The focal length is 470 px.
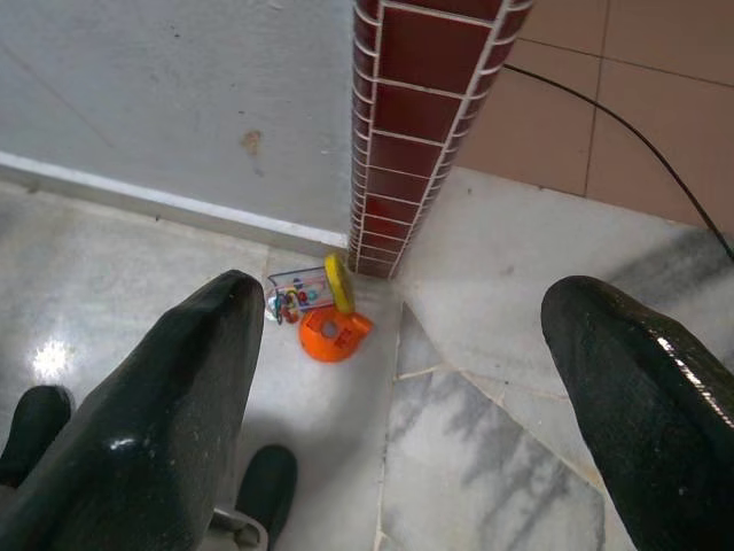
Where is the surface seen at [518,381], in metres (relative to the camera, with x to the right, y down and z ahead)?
(0.227, 0.165, 0.686)

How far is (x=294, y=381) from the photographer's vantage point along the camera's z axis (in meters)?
0.667

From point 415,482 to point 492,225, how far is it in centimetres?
40.5

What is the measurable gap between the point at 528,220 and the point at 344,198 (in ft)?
1.246

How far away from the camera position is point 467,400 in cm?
67.8

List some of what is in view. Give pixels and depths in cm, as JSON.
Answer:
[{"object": "floor", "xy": [138, 299], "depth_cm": 68.2}]

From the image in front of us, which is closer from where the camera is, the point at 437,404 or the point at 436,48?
the point at 436,48

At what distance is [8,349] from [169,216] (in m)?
0.295

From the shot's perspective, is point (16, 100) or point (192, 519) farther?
point (16, 100)

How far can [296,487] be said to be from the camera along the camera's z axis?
0.638m

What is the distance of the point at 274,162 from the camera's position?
1.482ft

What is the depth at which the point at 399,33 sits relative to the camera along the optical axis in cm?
21.2

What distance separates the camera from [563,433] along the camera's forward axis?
2.212ft

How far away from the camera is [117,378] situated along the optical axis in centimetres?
6.2

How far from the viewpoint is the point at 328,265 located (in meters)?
0.618

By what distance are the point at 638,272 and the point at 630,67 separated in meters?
0.388

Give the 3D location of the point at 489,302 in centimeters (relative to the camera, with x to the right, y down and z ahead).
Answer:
(18.8, 4.8, 70.9)

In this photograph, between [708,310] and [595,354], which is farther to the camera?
[708,310]
